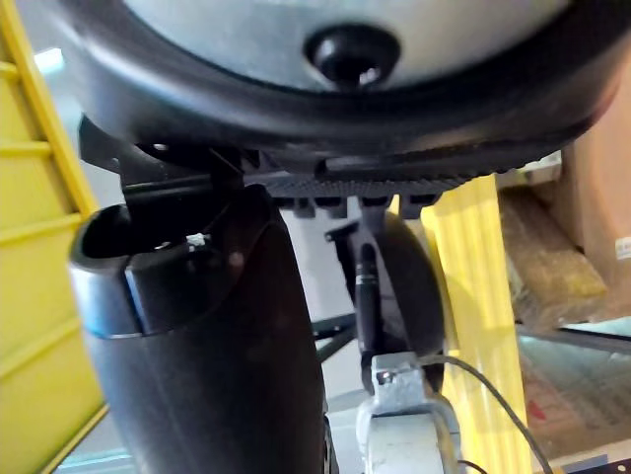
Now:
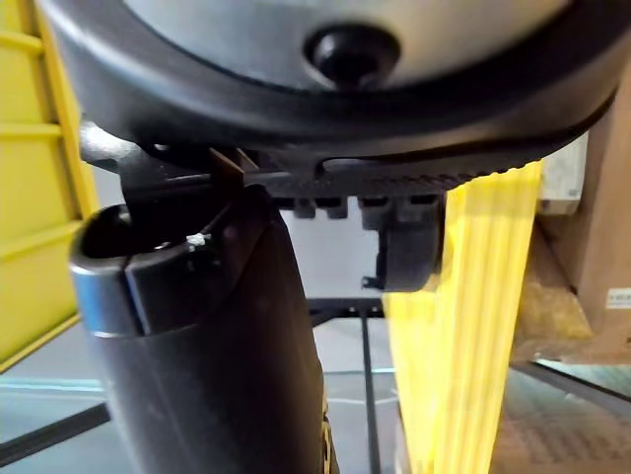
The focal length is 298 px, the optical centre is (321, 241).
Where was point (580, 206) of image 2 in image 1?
[563, 170]
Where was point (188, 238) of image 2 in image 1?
on the gripper
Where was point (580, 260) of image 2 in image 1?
[577, 219]
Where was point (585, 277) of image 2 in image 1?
[587, 235]
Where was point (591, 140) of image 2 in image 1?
hidden
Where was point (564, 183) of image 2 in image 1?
hidden
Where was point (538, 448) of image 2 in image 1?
[592, 414]
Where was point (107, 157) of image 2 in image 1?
on the gripper
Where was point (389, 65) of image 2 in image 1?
on the gripper
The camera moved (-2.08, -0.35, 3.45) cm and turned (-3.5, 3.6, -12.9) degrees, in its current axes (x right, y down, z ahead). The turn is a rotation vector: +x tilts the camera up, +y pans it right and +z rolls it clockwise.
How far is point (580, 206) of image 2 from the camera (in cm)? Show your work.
In image 1: (563, 170)
Lens distortion: small
Corrected for the turn = (563, 170) rotated by (3.5, -3.6, 12.9) degrees = (547, 207)
Parallax in x = 547 - 580 = -33 px
Pixels from centre = 547 - 321 = 226 px
Depth = (focal length * move right - pixels from centre * move ahead) / parallax = (298 * (-2.08) - 226 * 3.45) / (-33) = (-619.84 - 779.7) / (-33) = -1399.54 / (-33) = 42.4 cm
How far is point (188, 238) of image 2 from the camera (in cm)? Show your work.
In image 1: it moves with the camera, so can't triangulate
Depth: about 5.2 cm
